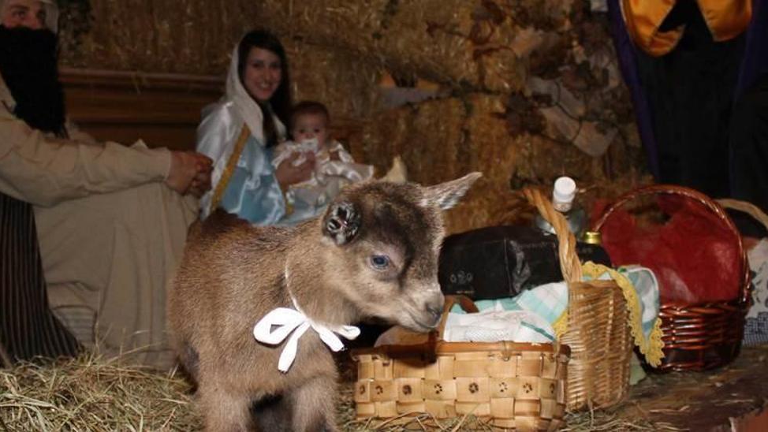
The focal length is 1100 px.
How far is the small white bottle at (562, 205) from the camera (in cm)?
372.3
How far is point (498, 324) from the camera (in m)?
3.248
